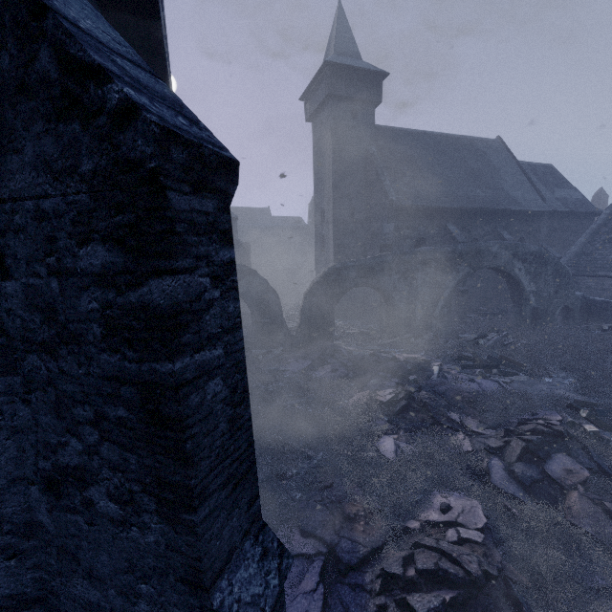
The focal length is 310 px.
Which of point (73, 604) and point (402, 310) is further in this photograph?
point (402, 310)

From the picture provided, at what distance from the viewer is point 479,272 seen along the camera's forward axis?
20781mm

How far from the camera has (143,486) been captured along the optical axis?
1.83 m

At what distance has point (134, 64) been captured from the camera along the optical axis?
5.93 ft

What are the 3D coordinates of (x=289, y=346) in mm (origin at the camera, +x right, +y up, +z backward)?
(-771, -1872, -14094)

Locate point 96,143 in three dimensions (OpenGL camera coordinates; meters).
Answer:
(-1.00, 0.77, -1.45)

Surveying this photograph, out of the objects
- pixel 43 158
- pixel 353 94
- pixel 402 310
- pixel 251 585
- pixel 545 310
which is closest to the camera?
pixel 43 158

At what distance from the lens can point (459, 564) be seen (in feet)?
11.8

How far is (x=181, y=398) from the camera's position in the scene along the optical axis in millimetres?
1598

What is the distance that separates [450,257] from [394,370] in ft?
25.2

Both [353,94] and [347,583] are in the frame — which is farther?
[353,94]

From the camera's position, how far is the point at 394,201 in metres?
17.3

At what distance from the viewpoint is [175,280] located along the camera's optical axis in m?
1.57

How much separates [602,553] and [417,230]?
654 inches

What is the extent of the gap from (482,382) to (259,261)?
3262cm

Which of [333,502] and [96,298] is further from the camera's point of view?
[333,502]

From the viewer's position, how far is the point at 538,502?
5.07 metres

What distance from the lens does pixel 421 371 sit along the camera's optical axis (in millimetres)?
9953

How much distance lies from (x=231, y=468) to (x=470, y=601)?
3.52 metres

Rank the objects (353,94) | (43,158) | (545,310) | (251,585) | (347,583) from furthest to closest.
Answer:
1. (353,94)
2. (545,310)
3. (347,583)
4. (251,585)
5. (43,158)

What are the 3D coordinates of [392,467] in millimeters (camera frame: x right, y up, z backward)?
(1653, -3077, -5844)

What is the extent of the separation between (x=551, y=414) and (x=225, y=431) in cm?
855

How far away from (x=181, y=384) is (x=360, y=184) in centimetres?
2034
